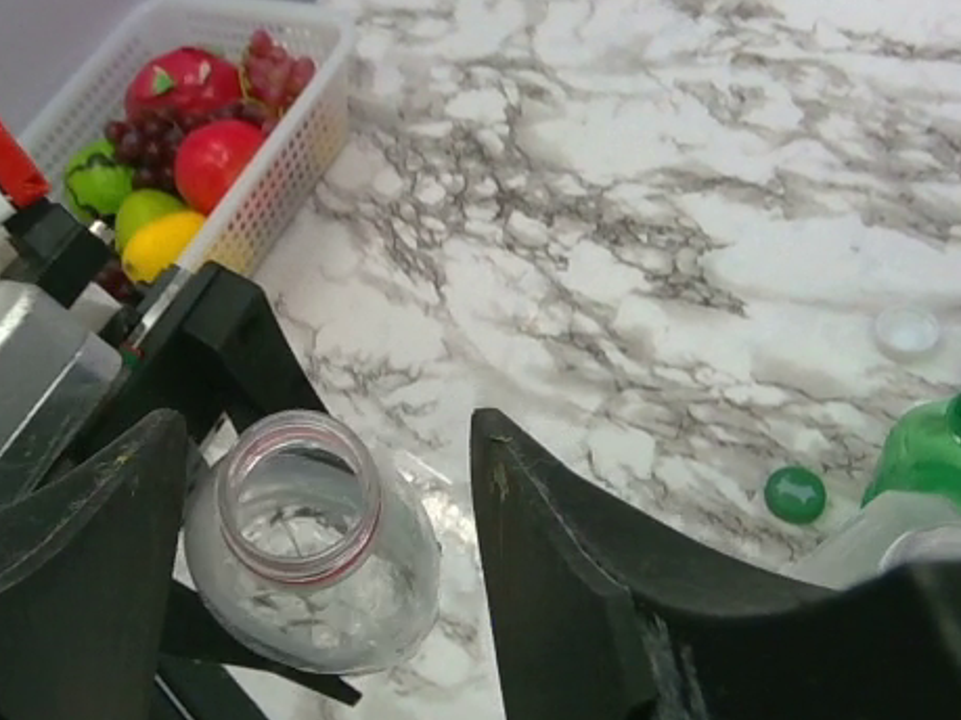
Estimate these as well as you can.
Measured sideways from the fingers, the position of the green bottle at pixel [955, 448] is 23.9 cm to the right.
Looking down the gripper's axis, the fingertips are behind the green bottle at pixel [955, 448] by 8.2 cm.
